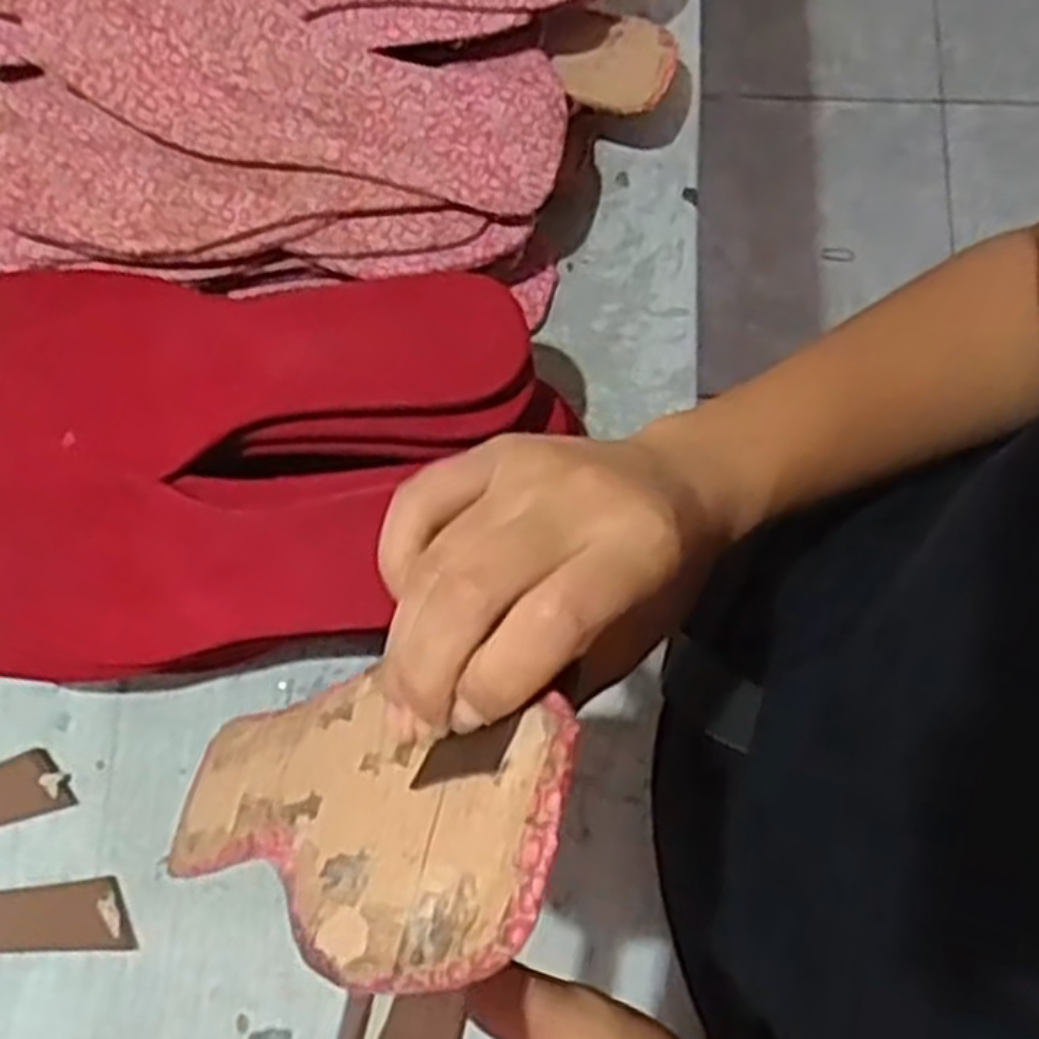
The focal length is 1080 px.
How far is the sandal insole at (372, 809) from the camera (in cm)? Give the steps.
Edges: (172, 838), (558, 838)
Real size ≈ 11.0 cm
Size in the image = 558 − 172 = 386 px
Depth = focal length × real size / size in the image = 1080 × 11.0 / 386 = 30.8 cm
